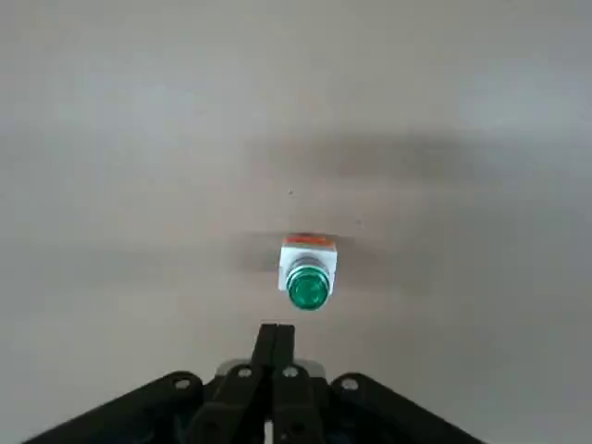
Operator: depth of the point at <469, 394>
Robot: 31.1 centimeters.
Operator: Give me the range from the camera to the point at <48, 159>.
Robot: 26.3 centimeters.
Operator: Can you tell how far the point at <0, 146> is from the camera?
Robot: 26.1 centimeters.
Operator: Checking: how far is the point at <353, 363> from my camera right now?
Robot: 30.4 centimeters.
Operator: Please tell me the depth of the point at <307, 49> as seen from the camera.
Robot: 24.4 centimeters.
